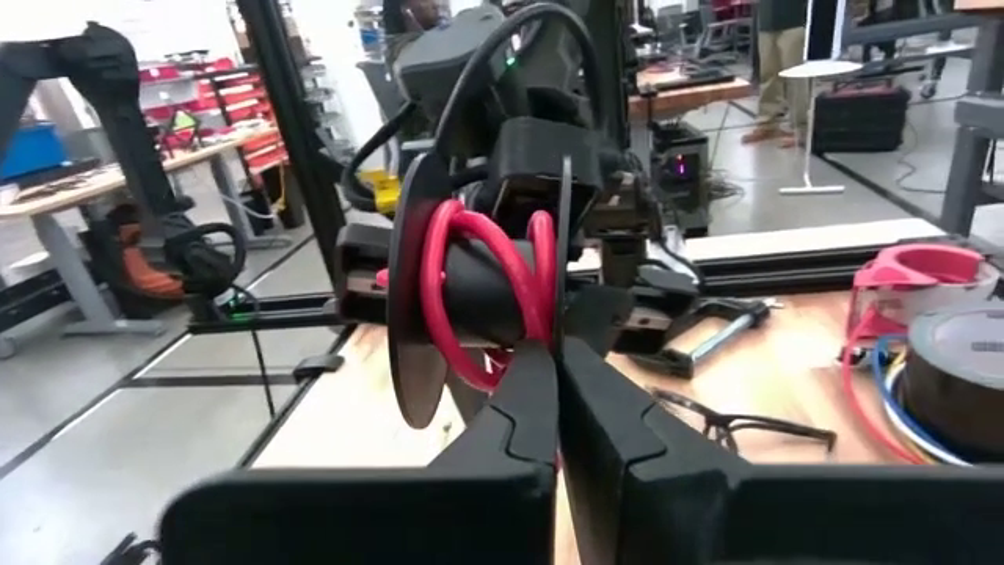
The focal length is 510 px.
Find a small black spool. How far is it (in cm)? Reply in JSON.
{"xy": [953, 377], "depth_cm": 33.2}
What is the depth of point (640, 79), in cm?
225.6
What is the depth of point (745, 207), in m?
2.958
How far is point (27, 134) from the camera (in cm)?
262.6
